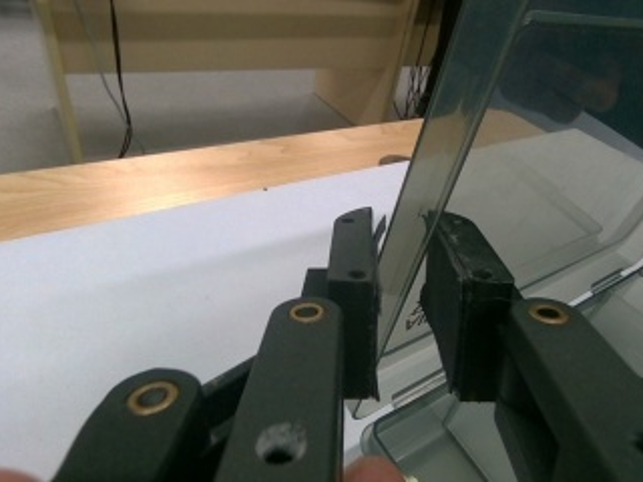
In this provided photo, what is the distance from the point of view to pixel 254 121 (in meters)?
1.939

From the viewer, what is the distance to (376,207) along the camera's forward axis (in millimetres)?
305

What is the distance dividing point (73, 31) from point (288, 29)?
2.058 feet

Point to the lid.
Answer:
(573, 129)

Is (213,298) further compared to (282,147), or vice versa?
(282,147)

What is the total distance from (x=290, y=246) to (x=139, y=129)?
1.703 m

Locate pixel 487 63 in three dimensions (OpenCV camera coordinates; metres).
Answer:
(0.028, -0.030, 0.071)

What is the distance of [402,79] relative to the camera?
5.993ft

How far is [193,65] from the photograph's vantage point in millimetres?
1406

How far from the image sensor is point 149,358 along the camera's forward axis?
0.632 ft

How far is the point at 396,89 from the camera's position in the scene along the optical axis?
182.7 centimetres

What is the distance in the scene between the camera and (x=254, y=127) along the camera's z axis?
1.896 meters

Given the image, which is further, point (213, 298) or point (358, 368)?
point (213, 298)

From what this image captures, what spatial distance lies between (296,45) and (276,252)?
1443 millimetres

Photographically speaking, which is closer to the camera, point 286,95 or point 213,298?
point 213,298

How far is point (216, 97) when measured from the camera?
207.5 centimetres

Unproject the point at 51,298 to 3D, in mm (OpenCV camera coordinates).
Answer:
(-125, 27, 211)

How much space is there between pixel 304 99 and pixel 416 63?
645 mm
